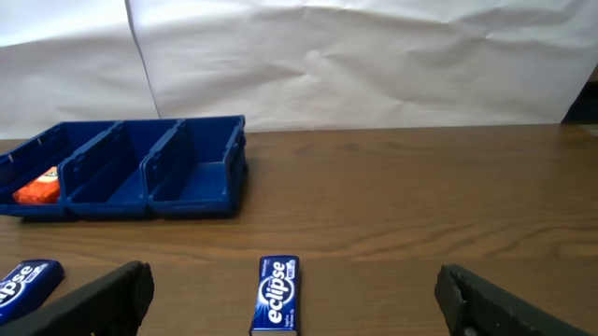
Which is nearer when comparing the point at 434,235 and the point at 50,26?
the point at 434,235

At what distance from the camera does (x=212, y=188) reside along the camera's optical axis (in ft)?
1.424

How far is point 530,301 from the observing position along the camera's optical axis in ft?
0.865

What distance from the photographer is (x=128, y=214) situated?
14.54 inches

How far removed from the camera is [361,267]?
1.002ft

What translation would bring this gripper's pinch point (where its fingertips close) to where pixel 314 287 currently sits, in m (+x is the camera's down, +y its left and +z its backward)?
(0.079, -0.016, -0.186)

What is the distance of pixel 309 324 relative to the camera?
0.253 metres

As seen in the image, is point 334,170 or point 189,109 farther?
point 189,109

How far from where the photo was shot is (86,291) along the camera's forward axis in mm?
71

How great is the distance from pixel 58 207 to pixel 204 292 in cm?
21.8

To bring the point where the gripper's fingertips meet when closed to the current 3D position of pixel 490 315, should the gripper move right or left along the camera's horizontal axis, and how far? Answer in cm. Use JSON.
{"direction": "right", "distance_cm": 4.7}

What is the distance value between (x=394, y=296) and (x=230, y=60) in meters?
0.434

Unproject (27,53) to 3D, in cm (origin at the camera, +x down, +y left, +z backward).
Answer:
(-20.6, 47.2, -53.2)

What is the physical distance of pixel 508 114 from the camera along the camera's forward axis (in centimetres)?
57.8

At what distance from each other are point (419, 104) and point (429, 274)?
0.360 meters

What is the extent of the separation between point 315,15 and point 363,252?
0.364 m

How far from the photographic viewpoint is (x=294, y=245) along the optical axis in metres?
0.337

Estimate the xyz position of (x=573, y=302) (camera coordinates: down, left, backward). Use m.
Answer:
(0.113, -0.236, -0.261)

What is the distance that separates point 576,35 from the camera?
19.88 inches

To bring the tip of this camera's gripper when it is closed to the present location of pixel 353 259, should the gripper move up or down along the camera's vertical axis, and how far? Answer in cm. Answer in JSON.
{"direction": "down", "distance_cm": 6.1}

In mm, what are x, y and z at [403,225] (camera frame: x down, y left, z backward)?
(64, -124, -358)

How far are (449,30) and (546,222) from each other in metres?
0.328

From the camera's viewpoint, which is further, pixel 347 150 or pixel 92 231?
pixel 347 150

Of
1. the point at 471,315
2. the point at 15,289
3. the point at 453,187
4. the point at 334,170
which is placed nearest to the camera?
the point at 471,315

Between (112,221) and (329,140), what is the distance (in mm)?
366

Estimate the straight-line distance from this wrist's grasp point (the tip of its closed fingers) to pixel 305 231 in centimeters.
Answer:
26.0

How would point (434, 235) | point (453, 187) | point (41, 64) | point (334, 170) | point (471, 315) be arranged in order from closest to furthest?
point (471, 315), point (434, 235), point (453, 187), point (334, 170), point (41, 64)
